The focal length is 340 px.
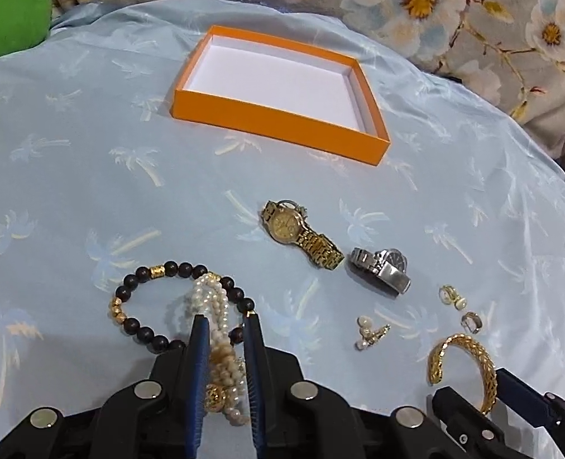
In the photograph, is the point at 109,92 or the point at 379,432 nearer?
the point at 379,432

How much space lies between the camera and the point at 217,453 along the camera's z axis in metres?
0.121

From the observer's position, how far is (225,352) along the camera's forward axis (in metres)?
0.137

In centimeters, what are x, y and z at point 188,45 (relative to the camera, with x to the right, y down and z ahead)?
(-11.7, -24.8, 40.1)

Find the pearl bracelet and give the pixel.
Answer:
(220, 364)

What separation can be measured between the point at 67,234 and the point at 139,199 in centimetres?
5.3

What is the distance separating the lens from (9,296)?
0.434 feet

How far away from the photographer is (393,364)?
179 mm

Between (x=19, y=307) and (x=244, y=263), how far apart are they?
5.04 inches

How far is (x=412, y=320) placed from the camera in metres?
0.206

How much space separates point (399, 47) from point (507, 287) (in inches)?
18.11

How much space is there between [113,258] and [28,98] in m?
0.227

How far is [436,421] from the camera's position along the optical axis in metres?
0.159

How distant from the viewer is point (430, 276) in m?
0.242

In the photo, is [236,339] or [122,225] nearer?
[236,339]

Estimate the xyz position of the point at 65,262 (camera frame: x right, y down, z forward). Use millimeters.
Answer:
(-116, 18, 158)

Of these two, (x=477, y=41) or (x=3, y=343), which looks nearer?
(x=3, y=343)

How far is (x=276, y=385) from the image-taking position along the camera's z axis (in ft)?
0.266
